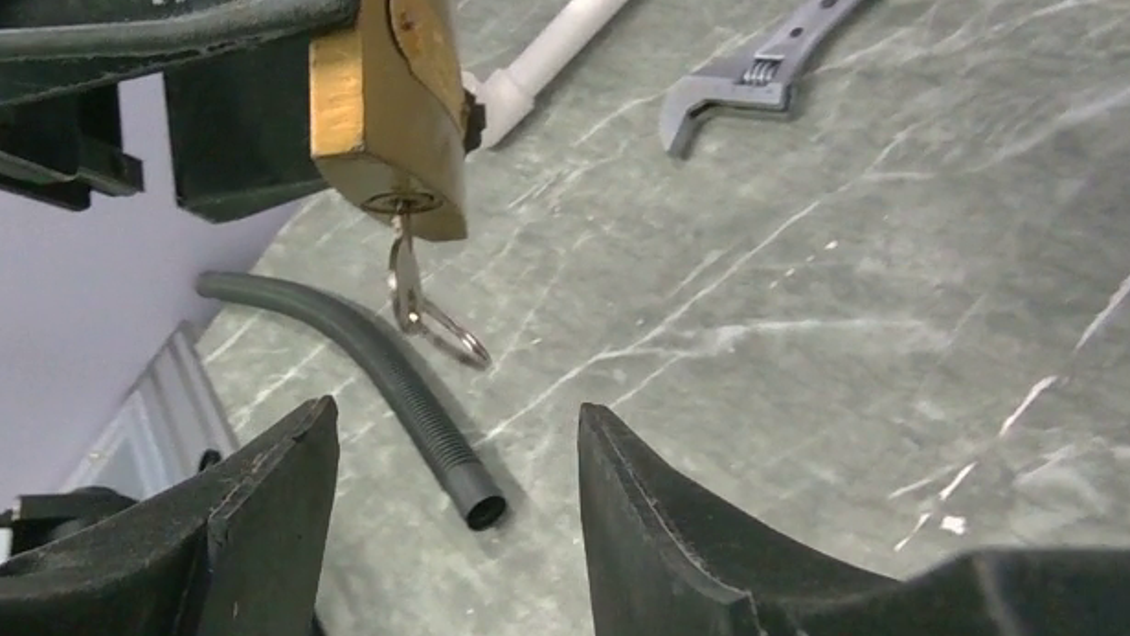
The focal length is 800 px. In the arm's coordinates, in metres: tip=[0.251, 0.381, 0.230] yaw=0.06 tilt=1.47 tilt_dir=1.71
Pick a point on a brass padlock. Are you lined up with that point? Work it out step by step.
Brass padlock: at (386, 92)
Where the gripper would land if lowered vertically: (830, 623)
Error right in the image ~ 0.023 m, after correcting for the viewing angle (in raw pixels, the point is left of the landing spot)
Error up in the image ~ 0.033 m
Image right, in the arm's axes = (cos(yaw), sin(yaw)) = (cos(0.06), sin(0.06)) = (0.998, 0.060)
Image up, in the arm's axes = (-sin(yaw), cos(yaw)) = (-0.060, 0.998)
Move = error right * image right + error up * image up = 0.023 * (0.998, 0.060) + 0.033 * (-0.060, 0.998) = (0.021, 0.034) m
New position = tip + move = (0.251, 0.381) + (0.021, 0.034) = (0.272, 0.415) m
Length of the move = sqrt(0.021**2 + 0.034**2) = 0.040 m
Lined up (within 0.02 m)? 0.040 >= 0.02, so no
